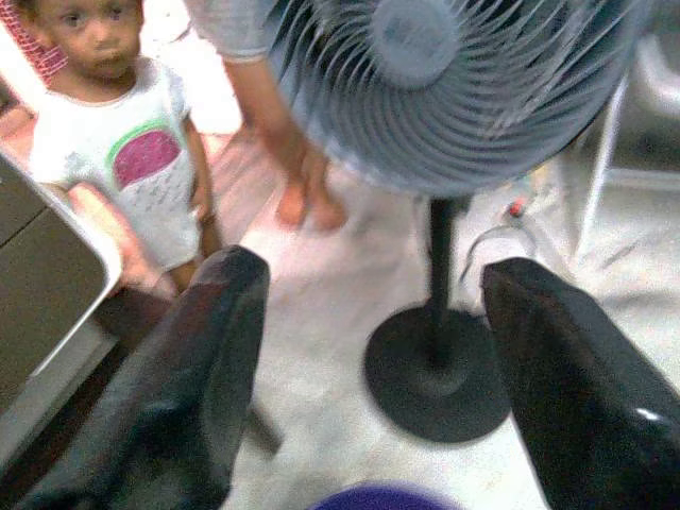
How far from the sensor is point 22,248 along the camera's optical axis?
32.9cm

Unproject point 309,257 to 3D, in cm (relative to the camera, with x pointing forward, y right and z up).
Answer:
(108.6, -7.7, -1.3)

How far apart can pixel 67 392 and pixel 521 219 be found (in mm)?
973

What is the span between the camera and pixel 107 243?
0.389 meters

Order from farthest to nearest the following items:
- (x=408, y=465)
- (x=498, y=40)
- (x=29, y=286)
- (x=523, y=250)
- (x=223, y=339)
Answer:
1. (x=523, y=250)
2. (x=408, y=465)
3. (x=29, y=286)
4. (x=498, y=40)
5. (x=223, y=339)

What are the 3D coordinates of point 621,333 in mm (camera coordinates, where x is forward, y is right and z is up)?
(66, 43, -12)

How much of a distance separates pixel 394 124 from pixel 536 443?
29.5 centimetres

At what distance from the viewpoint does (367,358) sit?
864mm

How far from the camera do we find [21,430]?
401mm

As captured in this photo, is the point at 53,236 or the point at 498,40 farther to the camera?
the point at 53,236

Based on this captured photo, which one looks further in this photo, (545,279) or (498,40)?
(498,40)

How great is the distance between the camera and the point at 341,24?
0.311m

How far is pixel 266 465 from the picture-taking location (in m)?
0.784

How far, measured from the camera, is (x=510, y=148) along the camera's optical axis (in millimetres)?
310

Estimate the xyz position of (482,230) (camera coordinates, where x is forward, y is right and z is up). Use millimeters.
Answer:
(1055, 347, 55)

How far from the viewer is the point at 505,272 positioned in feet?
0.300

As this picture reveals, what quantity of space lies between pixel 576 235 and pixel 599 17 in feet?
2.792

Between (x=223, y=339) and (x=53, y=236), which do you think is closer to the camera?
(x=223, y=339)

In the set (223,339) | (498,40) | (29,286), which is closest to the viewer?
(223,339)

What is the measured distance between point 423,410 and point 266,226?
64.0cm

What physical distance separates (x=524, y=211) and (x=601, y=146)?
0.238 meters

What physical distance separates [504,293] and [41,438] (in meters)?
0.482

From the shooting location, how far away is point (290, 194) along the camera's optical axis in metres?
1.180
